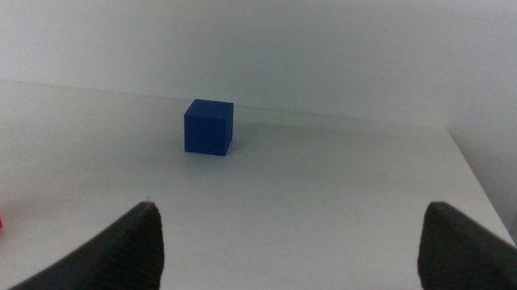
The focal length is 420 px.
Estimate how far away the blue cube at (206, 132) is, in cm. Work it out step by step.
Physical size ≈ 6.7 cm
Endpoints: (205, 153), (210, 101)
Size in the image = √((210 − 205)² + (153 − 101)²) = 52 px
Distance = focal length × physical size / size in the image = 420 × 6.7 / 52 = 54.1 cm
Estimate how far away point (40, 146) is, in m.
0.511
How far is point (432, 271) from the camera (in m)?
0.111
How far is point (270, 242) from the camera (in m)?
0.382
